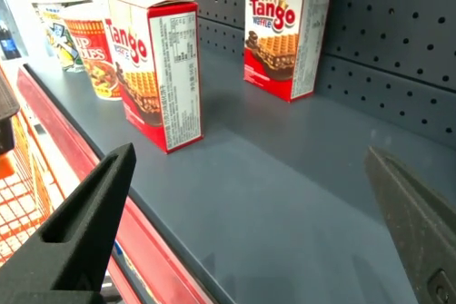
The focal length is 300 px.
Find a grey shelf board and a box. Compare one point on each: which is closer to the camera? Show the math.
Grey shelf board: pixel (256, 201), depth ≈ 24.1 cm
Box: pixel (284, 22), depth ≈ 32.4 cm
Depths: 24.1 < 32.4
Closer: grey shelf board
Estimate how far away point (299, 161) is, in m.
0.278
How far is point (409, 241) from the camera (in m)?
0.093
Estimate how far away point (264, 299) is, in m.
0.180
